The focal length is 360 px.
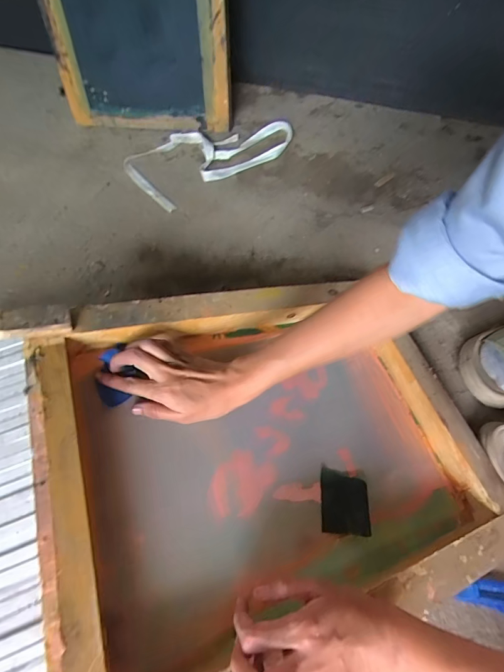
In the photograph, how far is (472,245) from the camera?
0.268m

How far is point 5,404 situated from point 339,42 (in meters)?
1.023

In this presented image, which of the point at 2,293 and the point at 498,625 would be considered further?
the point at 2,293

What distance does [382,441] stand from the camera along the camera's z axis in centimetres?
45.4

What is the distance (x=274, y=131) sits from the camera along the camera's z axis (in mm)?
821

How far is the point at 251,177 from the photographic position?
2.499 ft

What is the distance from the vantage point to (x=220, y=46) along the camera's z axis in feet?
2.402

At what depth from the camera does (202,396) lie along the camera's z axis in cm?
37.3

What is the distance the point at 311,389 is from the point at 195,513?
0.661 ft

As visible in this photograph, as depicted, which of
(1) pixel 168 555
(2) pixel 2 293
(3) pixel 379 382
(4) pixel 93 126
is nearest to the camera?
(1) pixel 168 555

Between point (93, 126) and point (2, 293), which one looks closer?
point (2, 293)

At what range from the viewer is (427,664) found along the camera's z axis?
0.791ft

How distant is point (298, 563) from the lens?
348 millimetres

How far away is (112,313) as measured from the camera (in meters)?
0.398

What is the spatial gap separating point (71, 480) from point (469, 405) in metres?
0.503

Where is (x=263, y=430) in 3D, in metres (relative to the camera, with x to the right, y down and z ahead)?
(0.013, 0.108, 0.409)

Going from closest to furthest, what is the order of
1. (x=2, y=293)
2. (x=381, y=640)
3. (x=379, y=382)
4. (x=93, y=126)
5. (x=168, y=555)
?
(x=381, y=640) < (x=168, y=555) < (x=379, y=382) < (x=2, y=293) < (x=93, y=126)

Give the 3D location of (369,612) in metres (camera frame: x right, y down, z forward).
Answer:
(0.091, 0.214, 0.279)

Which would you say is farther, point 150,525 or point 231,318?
point 231,318

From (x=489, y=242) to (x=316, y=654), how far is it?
32.1 cm

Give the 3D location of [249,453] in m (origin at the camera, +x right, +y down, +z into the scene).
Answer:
(-0.002, 0.128, 0.390)

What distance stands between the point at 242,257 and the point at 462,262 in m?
0.418

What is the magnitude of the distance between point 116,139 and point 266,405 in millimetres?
792
